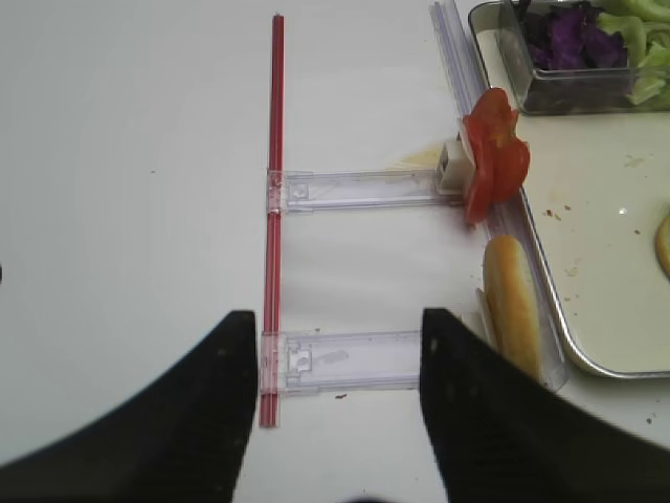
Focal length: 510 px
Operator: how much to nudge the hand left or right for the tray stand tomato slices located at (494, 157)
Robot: right by 11 cm
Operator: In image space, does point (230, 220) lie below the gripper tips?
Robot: no
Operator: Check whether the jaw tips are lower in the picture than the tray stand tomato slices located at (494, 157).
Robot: yes
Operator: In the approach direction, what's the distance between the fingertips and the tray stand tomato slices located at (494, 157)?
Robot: 25 cm
